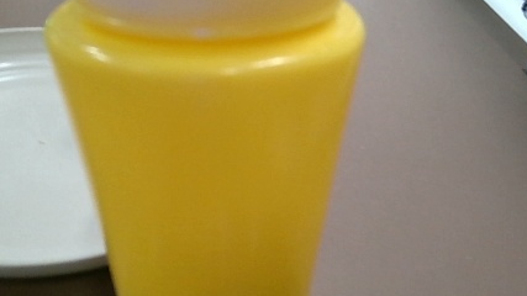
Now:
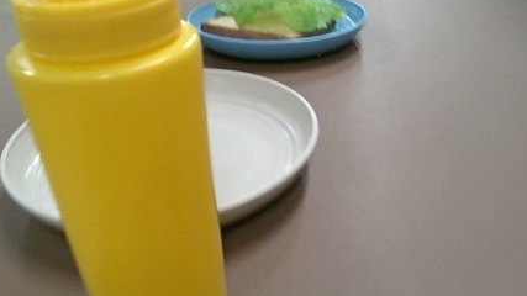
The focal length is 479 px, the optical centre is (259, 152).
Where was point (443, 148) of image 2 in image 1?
[378, 171]
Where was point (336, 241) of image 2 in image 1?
hidden
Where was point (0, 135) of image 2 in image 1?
out of view
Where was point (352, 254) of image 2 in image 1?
out of view
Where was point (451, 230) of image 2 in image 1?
[388, 279]
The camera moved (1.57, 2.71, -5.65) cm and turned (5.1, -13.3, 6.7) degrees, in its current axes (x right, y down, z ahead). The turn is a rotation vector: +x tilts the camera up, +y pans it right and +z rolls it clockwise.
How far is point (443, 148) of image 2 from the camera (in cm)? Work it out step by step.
In image 1: (378, 171)
Lens distortion: small
Corrected for the turn = (378, 171) rotated by (-5.1, 13.3, -6.7) degrees = (511, 195)
Disparity in x = 511 - 443 = 68 px
Pixels from centre = 511 - 259 = 252 px
Depth = (focal length * move right - pixels from centre * move ahead) / disparity = (479 * 1.57 - 252 * (-5.65)) / 68 = (752.03 - (-1423.8)) / 68 = 2175.83 / 68 = 32.0 cm
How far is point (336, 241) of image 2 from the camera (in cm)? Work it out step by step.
In image 1: hidden, so can't triangulate
Depth by eye ≈ 25.2 cm
